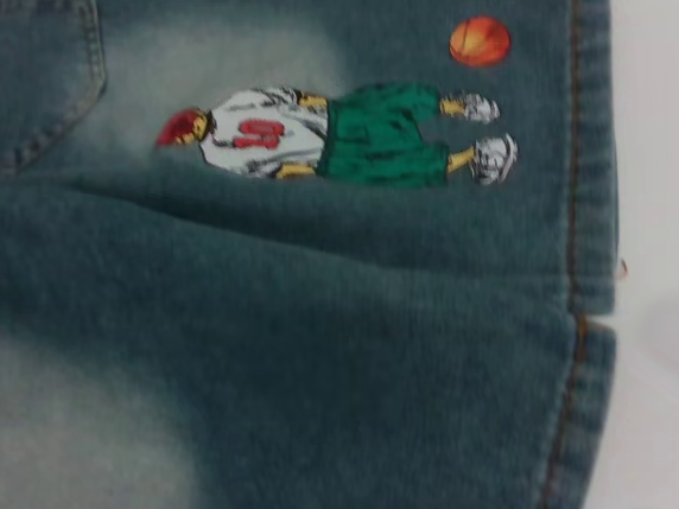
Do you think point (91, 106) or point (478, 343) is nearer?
point (478, 343)

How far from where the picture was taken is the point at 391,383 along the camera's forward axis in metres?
0.275

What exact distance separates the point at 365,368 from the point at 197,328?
0.239 ft

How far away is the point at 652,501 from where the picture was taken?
0.244 meters

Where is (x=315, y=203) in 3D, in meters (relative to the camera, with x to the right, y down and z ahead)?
(-0.011, -0.022, 0.312)

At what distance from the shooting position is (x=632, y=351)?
266mm

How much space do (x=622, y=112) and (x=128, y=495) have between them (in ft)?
0.837

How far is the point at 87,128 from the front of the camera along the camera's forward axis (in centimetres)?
36.0

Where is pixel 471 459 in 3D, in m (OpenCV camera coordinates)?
(0.047, 0.074, 0.260)

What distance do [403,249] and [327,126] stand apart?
0.076 metres

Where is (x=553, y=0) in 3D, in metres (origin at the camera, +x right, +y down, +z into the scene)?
(0.100, -0.118, 0.338)

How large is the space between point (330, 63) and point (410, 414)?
0.177 m

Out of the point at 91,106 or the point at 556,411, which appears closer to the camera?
the point at 556,411

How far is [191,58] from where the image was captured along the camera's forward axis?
0.368 meters

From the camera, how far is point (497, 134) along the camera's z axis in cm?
31.5

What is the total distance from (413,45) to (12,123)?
207 millimetres

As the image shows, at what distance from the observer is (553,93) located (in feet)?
1.044

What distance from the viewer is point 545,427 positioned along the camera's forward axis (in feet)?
0.849

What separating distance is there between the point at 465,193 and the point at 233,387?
12.6 cm

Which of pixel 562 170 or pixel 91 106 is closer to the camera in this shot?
pixel 562 170

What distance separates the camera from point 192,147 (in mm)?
338
